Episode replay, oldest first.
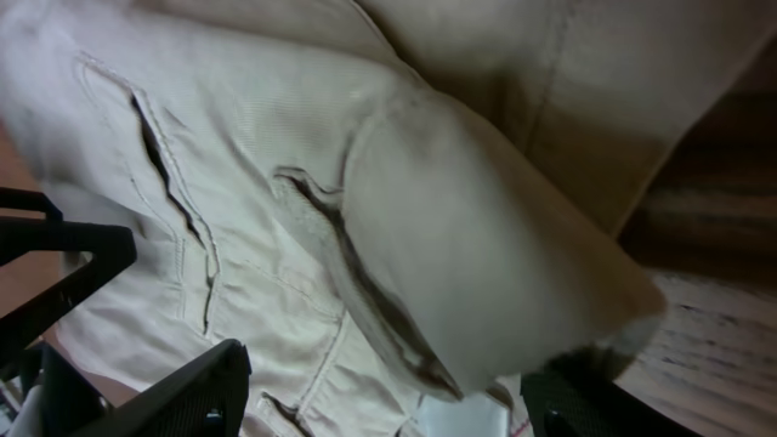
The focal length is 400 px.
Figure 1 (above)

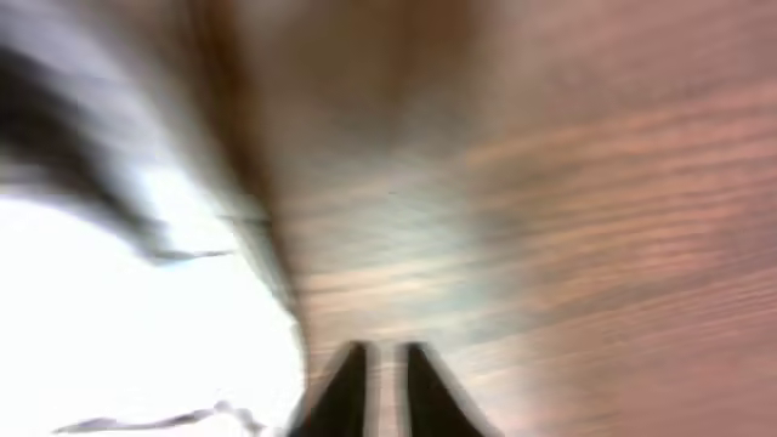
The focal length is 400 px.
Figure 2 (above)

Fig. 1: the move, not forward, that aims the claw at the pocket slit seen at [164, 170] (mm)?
Left 84 mm, then up 25 mm.
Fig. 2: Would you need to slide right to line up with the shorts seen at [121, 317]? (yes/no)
No.
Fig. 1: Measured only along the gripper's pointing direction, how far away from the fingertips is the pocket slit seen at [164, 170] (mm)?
Roughly 71 mm.
